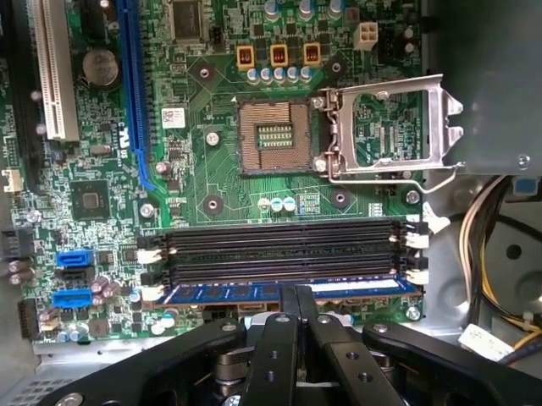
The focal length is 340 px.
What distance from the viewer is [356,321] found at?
0.21 m

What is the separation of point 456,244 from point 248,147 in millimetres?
145

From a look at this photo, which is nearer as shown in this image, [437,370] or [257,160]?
[437,370]

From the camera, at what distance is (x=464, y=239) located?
8.04 inches

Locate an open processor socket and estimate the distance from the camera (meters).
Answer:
[276, 134], 0.193 meters

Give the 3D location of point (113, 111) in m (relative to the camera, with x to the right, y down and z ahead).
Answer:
(-0.091, -0.055, 0.191)

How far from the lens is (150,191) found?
0.644 ft

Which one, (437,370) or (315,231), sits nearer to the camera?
(437,370)

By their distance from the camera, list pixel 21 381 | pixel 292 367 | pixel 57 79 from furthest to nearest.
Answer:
pixel 21 381 → pixel 57 79 → pixel 292 367

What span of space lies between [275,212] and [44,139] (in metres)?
0.14

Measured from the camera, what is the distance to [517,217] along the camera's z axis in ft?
0.69

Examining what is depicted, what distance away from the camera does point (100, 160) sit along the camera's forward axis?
0.635 feet

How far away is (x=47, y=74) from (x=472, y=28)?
0.708 ft

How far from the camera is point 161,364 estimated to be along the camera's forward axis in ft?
0.29

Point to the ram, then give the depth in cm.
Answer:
(220,295), 18.5 cm

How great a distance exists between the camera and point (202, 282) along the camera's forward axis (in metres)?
0.20

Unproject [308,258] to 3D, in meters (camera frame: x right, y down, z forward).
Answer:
(0.022, 0.030, 0.196)

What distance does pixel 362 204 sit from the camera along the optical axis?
0.653 feet
